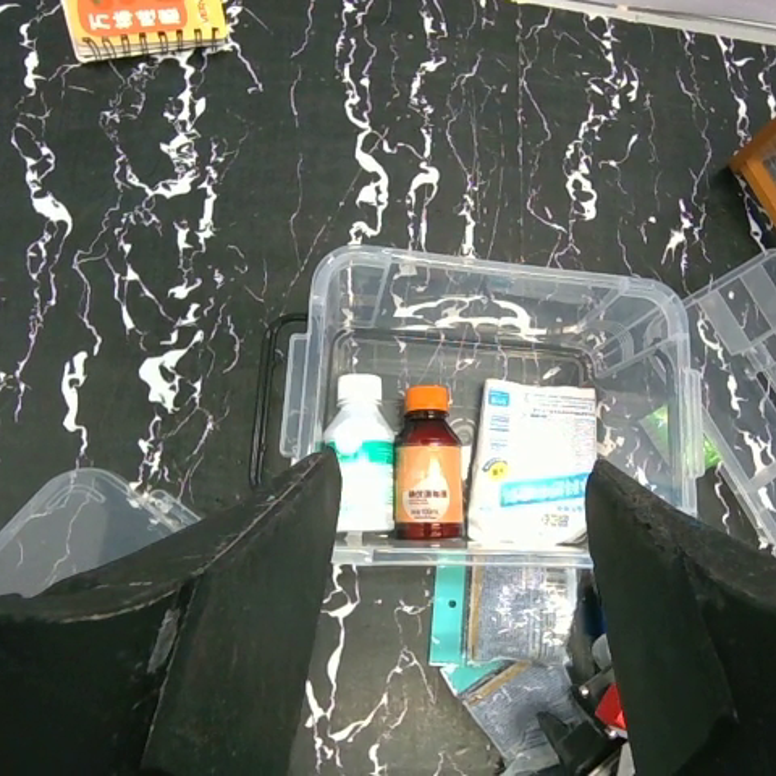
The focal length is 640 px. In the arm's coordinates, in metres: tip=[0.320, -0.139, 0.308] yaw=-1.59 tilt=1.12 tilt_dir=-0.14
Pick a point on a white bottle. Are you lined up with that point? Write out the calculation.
White bottle: pixel (361, 437)
Going straight down, the gripper lands at: (371, 517)
Offset right in the image: about -0.009 m
Offset up in the image: about 0.049 m
Image right, in the arm's axes = (cos(yaw), sin(yaw)) = (cos(-1.59), sin(-1.59)) = (-0.019, -1.000)
Image up, in the arm's axes = (-sin(yaw), cos(yaw)) = (1.000, -0.019)
Move = offset right * image right + offset up * image up = -0.009 * (-0.019, -1.000) + 0.049 * (1.000, -0.019) = (0.049, 0.008) m
Goal = tip + move = (0.320, -0.139) + (0.049, 0.008) = (0.369, -0.131) m
Distance to move = sqrt(0.049^2 + 0.008^2) = 0.050 m
Lined up (within 0.02 m)? 0.050 >= 0.02, so no
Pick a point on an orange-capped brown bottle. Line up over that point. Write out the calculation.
Orange-capped brown bottle: pixel (430, 489)
Going straight down, the gripper lands at: (371, 517)
Offset right in the image: about 0.036 m
Offset up in the image: about 0.019 m
Image right, in the arm's axes = (cos(yaw), sin(yaw)) = (cos(-1.59), sin(-1.59)) = (-0.019, -1.000)
Image up, in the arm's axes = (-sin(yaw), cos(yaw)) = (1.000, -0.019)
Move = offset right * image right + offset up * image up = 0.036 * (-0.019, -1.000) + 0.019 * (1.000, -0.019) = (0.018, -0.036) m
Goal = tip + move = (0.320, -0.139) + (0.018, -0.036) = (0.338, -0.175) m
Distance to move = sqrt(0.018^2 + (-0.036)^2) = 0.040 m
Lined up already (within 0.02 m)? 0.040 >= 0.02, so no
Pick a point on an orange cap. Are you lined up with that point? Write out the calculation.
Orange cap: pixel (422, 396)
Going straight down, the gripper lands at: (371, 517)
Offset right in the image: about 0.030 m
Offset up in the image: about 0.079 m
Image right, in the arm's axes = (cos(yaw), sin(yaw)) = (cos(-1.59), sin(-1.59)) = (-0.019, -1.000)
Image up, in the arm's axes = (-sin(yaw), cos(yaw)) = (1.000, -0.019)
Move = offset right * image right + offset up * image up = 0.030 * (-0.019, -1.000) + 0.079 * (1.000, -0.019) = (0.078, -0.032) m
Goal = tip + move = (0.320, -0.139) + (0.078, -0.032) = (0.398, -0.171) m
Distance to move = sqrt(0.078^2 + (-0.032)^2) = 0.084 m
Lined up (within 0.02 m)? 0.084 >= 0.02, so no
